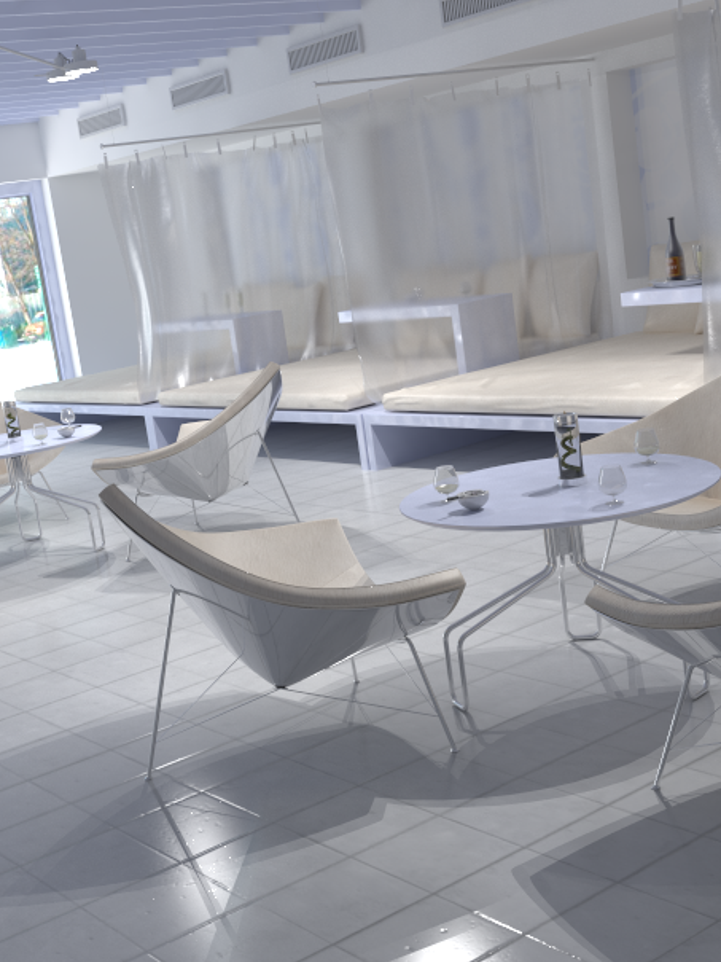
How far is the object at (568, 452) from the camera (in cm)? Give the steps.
Edges: (565, 411), (572, 481)
Real span ≈ 18.4 cm
Span in the image = sqrt((572 - 565)^2 + (481 - 411)^2) = 70 px
Focal length ≈ 1410 px
Distance = focal length * real span / span in the image = 1410 * 18.4 / 70 = 370.6 cm
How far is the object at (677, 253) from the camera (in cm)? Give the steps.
Edges: (674, 217), (674, 281)
Real span ≈ 30.6 cm
Span in the image = 281 - 217 = 64 px
Distance = focal length * real span / span in the image = 1410 * 30.6 / 64 = 674.2 cm
